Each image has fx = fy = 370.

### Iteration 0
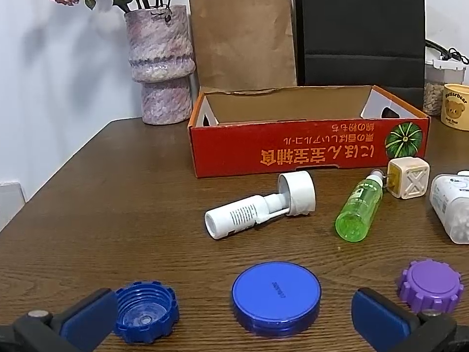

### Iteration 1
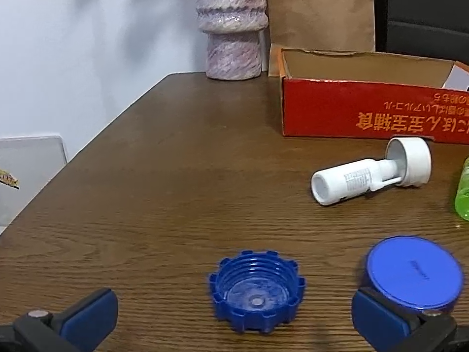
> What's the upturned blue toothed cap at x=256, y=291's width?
53 millimeters
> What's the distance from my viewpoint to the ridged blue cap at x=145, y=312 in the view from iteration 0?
255 millimeters
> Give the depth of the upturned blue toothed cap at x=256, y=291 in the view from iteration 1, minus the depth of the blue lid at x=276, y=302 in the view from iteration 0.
-47 millimeters
